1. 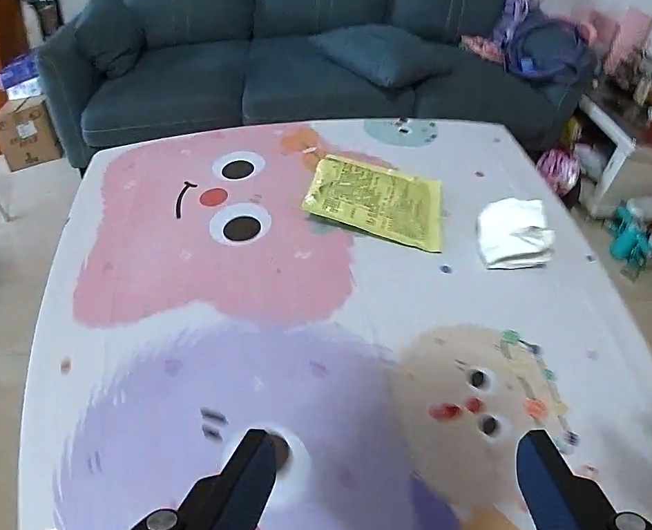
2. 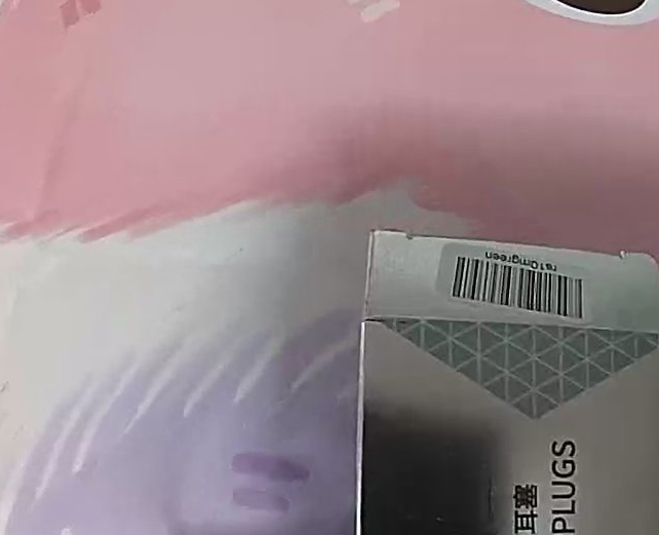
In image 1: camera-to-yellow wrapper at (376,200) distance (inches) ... 17.4
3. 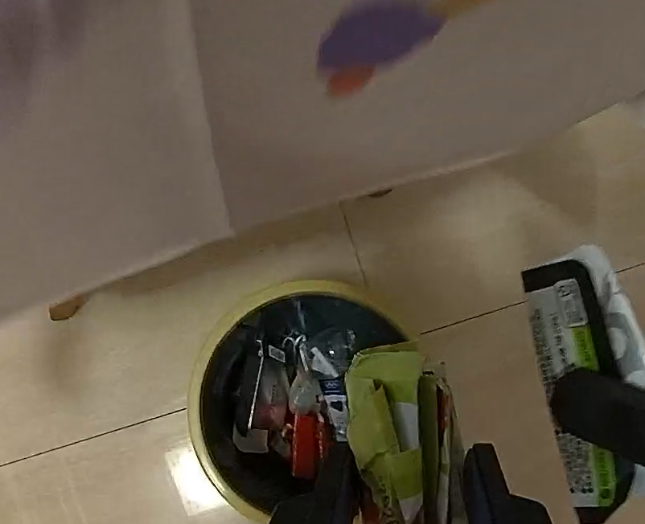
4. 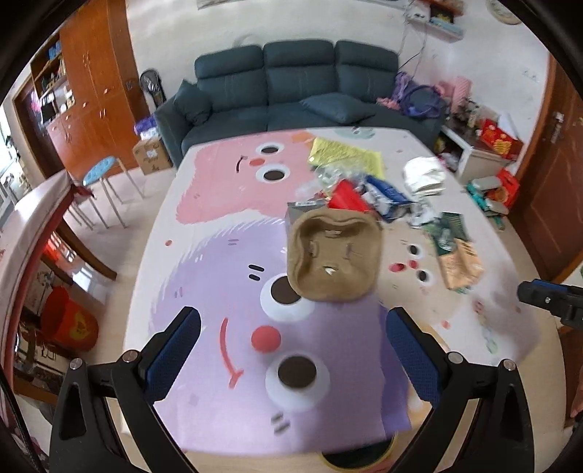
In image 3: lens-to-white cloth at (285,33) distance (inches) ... 3.8
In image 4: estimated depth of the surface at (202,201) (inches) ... 15.1
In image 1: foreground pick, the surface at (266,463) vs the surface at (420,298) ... surface at (266,463)
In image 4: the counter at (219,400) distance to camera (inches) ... 7.4
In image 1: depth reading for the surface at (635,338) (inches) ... 14.7
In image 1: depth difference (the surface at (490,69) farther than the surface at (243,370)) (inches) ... 44.2
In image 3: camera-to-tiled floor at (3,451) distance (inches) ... 23.1
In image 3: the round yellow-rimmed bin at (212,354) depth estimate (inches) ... 16.7
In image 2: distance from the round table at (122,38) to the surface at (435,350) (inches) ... 4.7
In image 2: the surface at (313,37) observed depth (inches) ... 6.1
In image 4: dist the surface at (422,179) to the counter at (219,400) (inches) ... 17.6
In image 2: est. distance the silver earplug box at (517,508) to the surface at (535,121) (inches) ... 3.6
